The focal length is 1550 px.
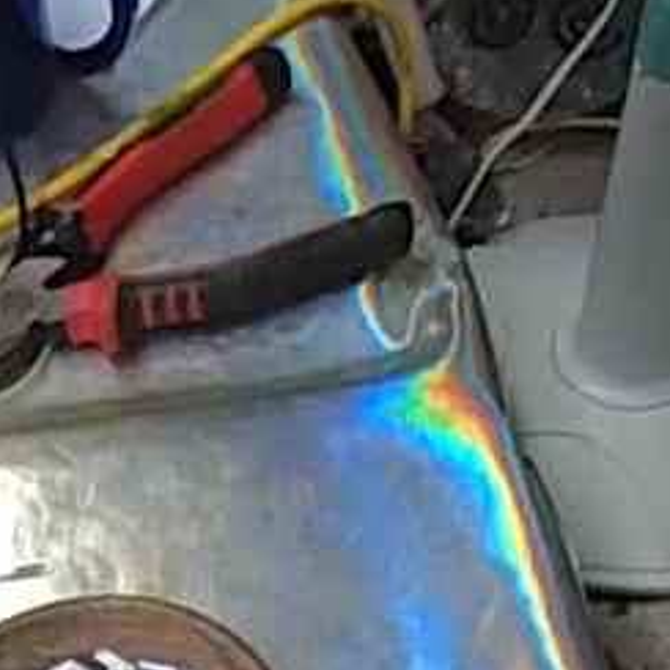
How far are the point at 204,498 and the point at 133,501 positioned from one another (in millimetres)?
23

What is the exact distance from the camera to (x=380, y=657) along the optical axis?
1.571 ft

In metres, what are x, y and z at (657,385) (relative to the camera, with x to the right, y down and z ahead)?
(0.237, 0.037, 1.130)

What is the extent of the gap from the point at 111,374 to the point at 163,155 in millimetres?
101

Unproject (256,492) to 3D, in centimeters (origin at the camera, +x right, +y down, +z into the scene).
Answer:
(-2.6, 5.2, 51.7)

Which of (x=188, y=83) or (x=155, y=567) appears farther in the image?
(x=188, y=83)

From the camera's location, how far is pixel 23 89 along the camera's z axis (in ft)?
2.12

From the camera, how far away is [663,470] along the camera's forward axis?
1.10 metres

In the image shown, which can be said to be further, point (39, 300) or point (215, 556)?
point (39, 300)

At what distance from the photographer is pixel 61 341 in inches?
22.56

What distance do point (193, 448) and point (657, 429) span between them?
65.2cm

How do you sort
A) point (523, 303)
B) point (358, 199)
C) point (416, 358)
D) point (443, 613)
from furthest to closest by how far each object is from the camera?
point (523, 303) > point (358, 199) > point (416, 358) > point (443, 613)

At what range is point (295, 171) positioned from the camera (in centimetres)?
64.5

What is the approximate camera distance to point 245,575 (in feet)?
1.63

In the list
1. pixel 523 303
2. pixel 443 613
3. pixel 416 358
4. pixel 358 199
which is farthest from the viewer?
pixel 523 303

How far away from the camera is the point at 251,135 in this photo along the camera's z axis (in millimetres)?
646

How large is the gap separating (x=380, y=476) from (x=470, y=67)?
90.2 centimetres

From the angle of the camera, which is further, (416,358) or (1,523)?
(416,358)

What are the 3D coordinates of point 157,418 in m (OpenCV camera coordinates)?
(-0.061, 0.029, 0.548)

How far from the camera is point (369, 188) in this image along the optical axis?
0.63 m

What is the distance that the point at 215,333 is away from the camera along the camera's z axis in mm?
581

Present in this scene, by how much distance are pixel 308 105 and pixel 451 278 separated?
10.9 centimetres

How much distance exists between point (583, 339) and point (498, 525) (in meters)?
0.66
